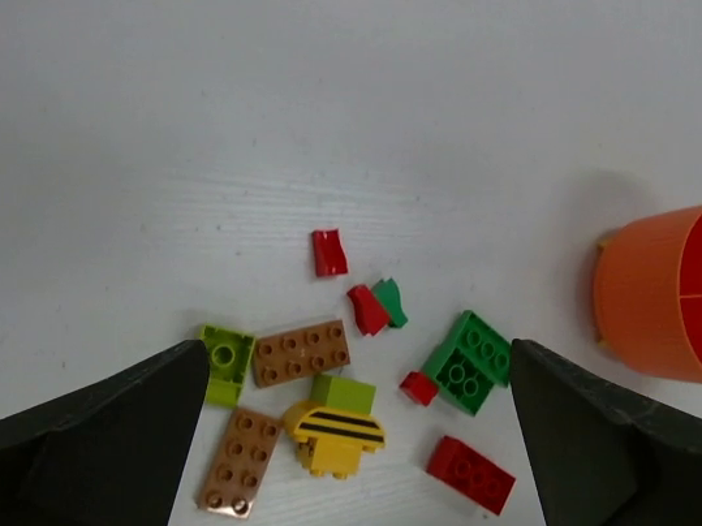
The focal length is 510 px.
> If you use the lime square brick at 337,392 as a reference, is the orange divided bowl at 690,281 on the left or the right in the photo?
right
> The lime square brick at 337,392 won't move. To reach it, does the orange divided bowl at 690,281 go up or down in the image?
down
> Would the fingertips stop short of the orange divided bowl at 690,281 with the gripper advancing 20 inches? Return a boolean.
false
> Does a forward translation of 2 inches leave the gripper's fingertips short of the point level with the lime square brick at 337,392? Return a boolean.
true
